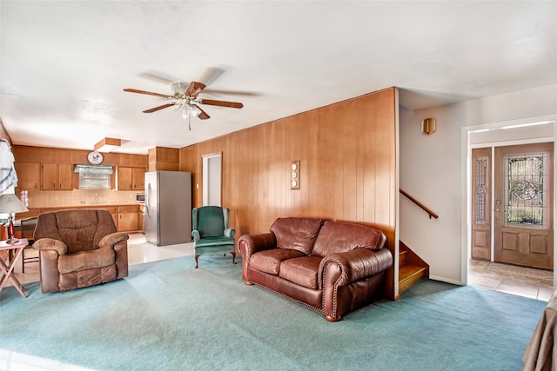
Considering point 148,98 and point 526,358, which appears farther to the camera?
point 148,98

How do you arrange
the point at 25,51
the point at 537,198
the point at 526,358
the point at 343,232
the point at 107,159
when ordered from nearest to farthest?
1. the point at 526,358
2. the point at 25,51
3. the point at 343,232
4. the point at 537,198
5. the point at 107,159

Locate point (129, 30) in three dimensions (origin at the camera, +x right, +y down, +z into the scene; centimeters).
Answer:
(-111, -116, 210)

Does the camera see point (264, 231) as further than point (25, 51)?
Yes

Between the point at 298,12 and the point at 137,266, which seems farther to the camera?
the point at 137,266

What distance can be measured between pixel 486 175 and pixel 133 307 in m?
6.02

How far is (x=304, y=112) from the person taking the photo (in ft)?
14.6

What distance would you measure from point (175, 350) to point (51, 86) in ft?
10.4

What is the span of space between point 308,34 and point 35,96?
356 centimetres

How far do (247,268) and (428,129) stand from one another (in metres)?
3.34

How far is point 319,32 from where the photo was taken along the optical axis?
6.98 ft

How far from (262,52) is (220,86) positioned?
97 centimetres

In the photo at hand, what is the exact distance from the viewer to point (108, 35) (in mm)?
2158

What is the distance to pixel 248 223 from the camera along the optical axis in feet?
18.3

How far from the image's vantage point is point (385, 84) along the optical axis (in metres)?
3.25

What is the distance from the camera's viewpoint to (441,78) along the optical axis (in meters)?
3.05

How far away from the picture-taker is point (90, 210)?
4.46m

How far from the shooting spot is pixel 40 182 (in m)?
7.48

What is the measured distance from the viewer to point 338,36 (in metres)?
2.19

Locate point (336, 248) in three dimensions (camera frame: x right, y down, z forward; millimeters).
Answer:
(710, 769, 3457)

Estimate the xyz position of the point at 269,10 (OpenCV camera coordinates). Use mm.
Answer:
(-60, -1153, 1857)

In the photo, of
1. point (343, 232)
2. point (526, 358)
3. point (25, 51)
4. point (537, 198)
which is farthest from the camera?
point (537, 198)

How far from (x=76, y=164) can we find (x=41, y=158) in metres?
0.77
